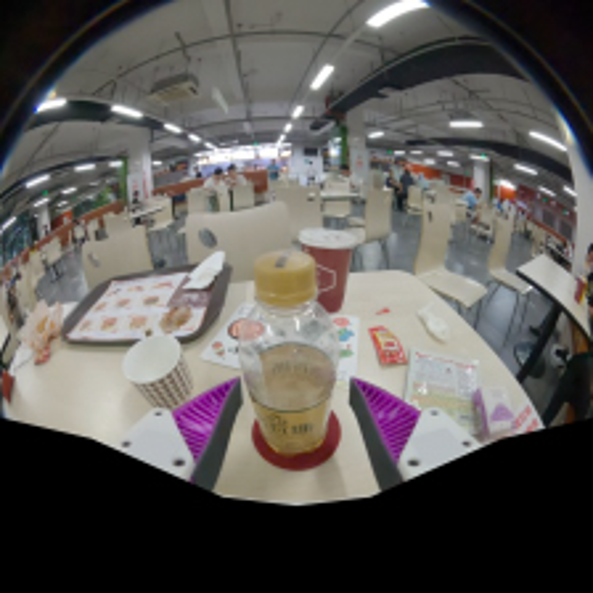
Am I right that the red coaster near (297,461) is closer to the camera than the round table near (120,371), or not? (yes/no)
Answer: Yes
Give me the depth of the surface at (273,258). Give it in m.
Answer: The camera is 0.110 m from the surface at (273,258).
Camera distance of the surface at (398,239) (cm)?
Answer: 351.2 cm or so.
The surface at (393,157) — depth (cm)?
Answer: Depth: 638.8 cm.
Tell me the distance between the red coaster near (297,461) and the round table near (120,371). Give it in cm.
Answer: That's roughly 28.4 cm.
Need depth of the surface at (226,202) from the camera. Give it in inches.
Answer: Roughly 103.2 in from the viewpoint.
